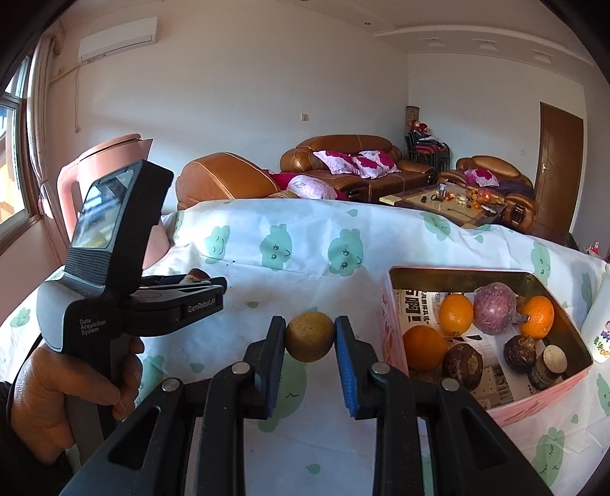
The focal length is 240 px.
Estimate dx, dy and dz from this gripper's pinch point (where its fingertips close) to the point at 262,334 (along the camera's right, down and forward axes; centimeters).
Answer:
(-4.2, 2.9, 7.7)

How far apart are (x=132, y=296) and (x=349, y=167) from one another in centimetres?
242.4

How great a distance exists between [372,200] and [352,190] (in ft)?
0.98

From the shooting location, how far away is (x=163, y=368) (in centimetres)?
16.4

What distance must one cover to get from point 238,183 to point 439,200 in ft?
4.79

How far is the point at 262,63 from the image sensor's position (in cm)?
183.3

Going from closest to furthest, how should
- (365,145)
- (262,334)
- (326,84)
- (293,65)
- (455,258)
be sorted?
(262,334), (455,258), (293,65), (326,84), (365,145)

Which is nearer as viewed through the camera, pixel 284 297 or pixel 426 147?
pixel 284 297

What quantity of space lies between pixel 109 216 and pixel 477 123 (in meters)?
4.57

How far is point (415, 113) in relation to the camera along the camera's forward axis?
3.48 meters

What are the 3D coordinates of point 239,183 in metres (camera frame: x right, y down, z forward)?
(-0.345, -0.406, 1.115)

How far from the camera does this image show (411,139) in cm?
338.5

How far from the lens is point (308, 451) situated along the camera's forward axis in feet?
0.37

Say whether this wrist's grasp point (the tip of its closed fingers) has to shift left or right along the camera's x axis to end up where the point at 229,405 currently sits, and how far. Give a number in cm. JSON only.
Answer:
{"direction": "left", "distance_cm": 2.4}

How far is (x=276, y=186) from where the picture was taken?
118.7cm

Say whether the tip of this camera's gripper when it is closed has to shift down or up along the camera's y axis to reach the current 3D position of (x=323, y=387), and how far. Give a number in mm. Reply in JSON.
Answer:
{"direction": "down", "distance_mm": 56}

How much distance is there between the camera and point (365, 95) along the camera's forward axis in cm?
285.5

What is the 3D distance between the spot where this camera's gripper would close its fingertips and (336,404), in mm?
68

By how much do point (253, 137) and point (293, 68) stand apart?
3.470ft

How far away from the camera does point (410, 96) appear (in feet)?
11.07

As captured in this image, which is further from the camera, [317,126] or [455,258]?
[317,126]

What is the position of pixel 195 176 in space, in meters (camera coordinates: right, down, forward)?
(-0.701, -0.542, 1.275)

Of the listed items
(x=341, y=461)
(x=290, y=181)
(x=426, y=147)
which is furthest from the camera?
(x=426, y=147)

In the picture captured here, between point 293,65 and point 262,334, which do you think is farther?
point 293,65

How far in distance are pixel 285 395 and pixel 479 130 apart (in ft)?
14.80

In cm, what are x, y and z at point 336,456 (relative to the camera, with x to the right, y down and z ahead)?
(1.8, 12.2, 11.0)

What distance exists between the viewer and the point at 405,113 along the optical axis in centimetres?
354.0
